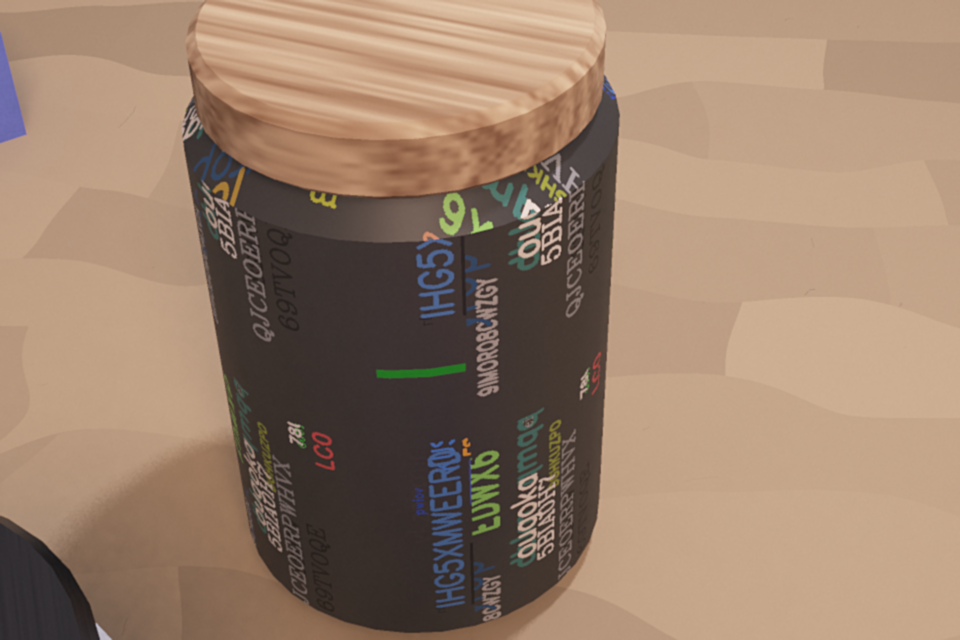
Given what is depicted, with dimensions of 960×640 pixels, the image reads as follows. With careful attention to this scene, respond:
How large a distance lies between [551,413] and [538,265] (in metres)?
0.039

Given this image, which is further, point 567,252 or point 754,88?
point 754,88

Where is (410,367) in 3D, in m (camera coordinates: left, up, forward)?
(0.012, -0.008, 0.260)

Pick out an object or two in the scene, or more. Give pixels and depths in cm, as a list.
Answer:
- jar (409,291): 24.9 cm

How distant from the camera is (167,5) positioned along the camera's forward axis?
537 millimetres

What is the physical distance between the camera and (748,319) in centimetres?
39.5

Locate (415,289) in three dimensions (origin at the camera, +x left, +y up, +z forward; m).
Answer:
(0.011, 0.005, 0.249)

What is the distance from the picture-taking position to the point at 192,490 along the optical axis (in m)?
0.350

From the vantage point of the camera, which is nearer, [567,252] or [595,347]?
[567,252]

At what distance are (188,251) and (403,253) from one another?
0.192m

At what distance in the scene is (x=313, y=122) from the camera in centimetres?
23.5

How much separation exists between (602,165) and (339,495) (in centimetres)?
8.3

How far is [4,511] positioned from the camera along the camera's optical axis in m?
0.345

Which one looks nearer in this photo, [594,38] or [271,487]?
[594,38]

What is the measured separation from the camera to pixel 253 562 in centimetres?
33.2

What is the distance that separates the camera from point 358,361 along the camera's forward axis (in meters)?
0.260

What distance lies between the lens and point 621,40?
51.2cm

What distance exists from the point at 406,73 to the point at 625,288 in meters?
0.172
